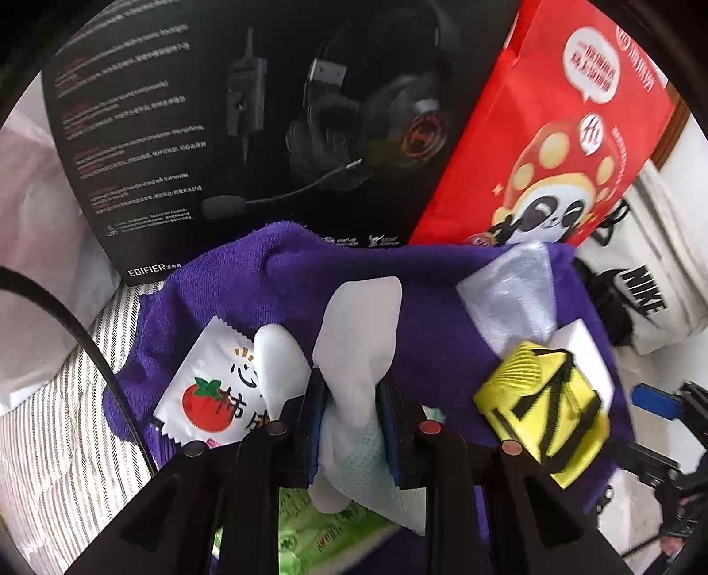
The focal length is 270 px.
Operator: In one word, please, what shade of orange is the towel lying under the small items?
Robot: Purple
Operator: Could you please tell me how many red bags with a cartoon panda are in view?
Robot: There is one red bag with a cartoon panda.
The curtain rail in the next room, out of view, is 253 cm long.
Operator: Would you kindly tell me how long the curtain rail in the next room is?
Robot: The curtain rail in the next room is 253 cm long.
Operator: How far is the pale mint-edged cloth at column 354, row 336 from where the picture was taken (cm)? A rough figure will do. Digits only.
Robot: 11
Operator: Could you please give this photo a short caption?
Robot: Gripper holding white fabric over a towel
